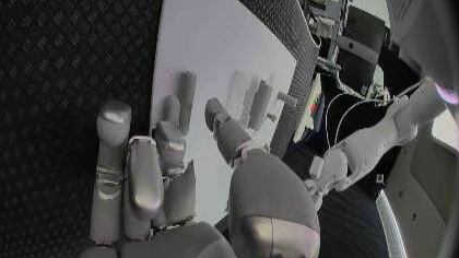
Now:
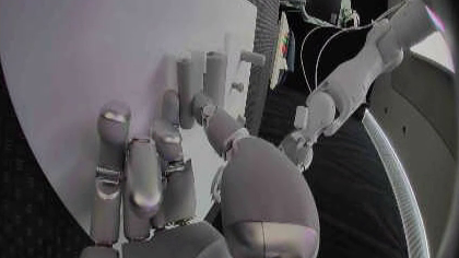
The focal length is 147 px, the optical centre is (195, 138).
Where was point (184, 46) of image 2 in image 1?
[247, 69]
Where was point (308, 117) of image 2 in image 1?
[323, 168]
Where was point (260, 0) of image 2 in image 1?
[299, 55]
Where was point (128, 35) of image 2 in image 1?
[223, 46]
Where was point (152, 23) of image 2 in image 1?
[235, 46]
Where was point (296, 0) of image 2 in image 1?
[332, 65]
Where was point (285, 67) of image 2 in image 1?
[311, 126]
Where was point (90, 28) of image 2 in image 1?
[208, 30]
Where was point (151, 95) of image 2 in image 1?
[222, 90]
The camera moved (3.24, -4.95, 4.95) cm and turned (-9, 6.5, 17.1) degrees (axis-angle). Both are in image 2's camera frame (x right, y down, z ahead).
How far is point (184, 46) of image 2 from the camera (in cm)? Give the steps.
Match in image 1: (247, 69)
Lens distortion: too large to triangulate
Depth by eye ≈ 13.0 cm
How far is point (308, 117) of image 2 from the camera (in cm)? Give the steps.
Match in image 1: (323, 168)
Lens distortion: too large to triangulate
Depth by eye ≈ 32.3 cm
